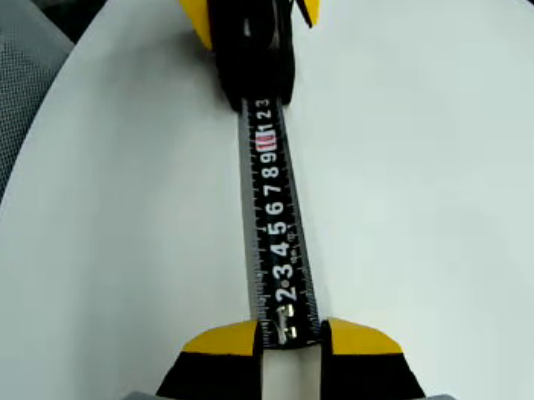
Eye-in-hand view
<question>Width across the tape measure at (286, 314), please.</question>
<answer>2.5 cm</answer>
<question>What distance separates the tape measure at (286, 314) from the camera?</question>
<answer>11.6 cm</answer>
